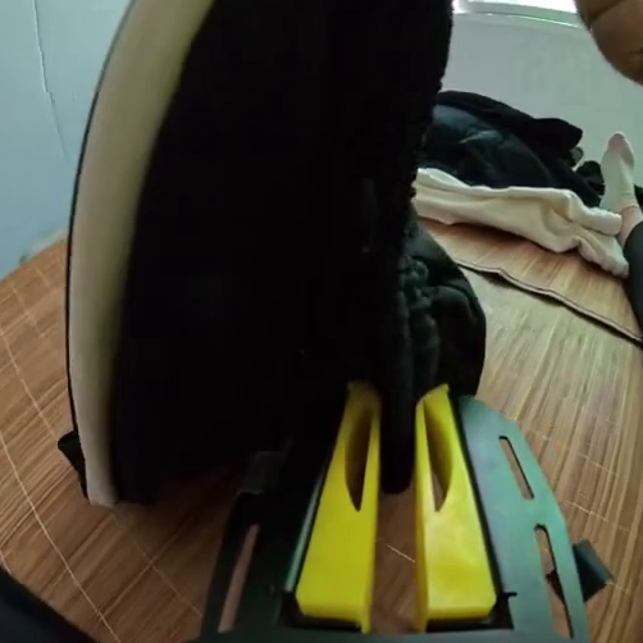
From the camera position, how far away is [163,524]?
272mm

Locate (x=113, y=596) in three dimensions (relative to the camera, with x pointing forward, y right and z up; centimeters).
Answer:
(22.1, -18.9, -21.2)

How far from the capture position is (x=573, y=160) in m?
0.755

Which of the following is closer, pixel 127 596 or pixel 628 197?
pixel 127 596

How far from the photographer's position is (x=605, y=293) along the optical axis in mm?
465

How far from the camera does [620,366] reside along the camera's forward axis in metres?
0.353

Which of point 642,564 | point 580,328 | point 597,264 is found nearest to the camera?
point 642,564

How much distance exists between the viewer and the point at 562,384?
344 mm

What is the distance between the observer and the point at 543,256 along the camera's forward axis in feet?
1.807

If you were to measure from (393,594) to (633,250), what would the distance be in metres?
0.679

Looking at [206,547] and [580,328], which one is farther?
[580,328]

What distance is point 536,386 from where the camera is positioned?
0.348m

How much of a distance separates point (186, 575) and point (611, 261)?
2.439ft

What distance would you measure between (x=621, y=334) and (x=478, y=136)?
0.616 m

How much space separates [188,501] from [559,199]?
0.722 metres

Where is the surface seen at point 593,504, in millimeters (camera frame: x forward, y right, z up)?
(239, 249, -162)

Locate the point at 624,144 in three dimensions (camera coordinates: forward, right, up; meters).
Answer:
(0.578, 0.637, 0.441)

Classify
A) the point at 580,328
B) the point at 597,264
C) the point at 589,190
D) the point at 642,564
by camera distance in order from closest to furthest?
the point at 642,564 → the point at 580,328 → the point at 597,264 → the point at 589,190

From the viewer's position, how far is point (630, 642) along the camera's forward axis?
0.137 metres

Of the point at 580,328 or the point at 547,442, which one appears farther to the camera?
the point at 580,328

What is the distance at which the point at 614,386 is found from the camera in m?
0.333

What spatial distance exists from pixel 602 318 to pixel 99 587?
0.673 metres

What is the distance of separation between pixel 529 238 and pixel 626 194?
0.900ft
